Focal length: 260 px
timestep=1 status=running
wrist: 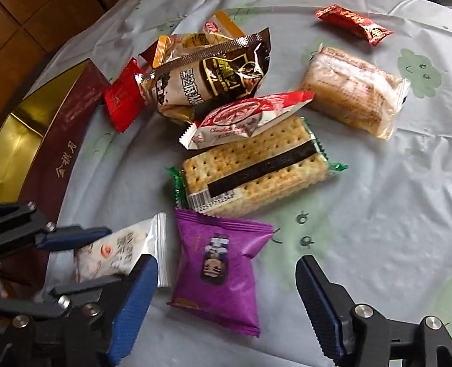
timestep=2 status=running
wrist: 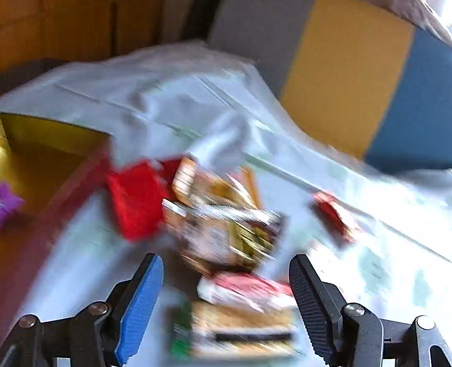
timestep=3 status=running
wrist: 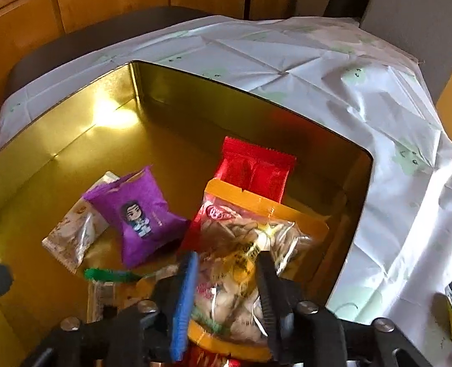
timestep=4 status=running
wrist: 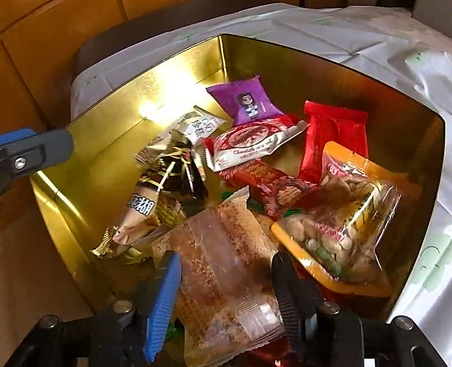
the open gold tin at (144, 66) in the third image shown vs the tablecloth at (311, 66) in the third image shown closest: The open gold tin.
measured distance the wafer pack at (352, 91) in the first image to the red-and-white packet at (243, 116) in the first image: 0.081m.
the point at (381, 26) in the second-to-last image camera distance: 0.648m.
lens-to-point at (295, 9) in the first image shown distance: 0.251m.
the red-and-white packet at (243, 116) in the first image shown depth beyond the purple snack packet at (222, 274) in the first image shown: 0.038m.
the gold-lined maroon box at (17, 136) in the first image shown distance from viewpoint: 0.377m.
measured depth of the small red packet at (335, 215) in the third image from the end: 0.317m.
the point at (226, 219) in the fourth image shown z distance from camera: 0.123m.
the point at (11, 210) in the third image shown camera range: 0.189m.
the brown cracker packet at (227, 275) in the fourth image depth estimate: 0.107m.
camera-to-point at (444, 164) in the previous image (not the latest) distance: 0.245m.
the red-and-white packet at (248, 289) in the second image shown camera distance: 0.207m.
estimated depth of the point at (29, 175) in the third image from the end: 0.284m.
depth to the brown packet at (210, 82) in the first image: 0.178m.
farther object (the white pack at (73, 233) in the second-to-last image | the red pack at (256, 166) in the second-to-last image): The red pack.
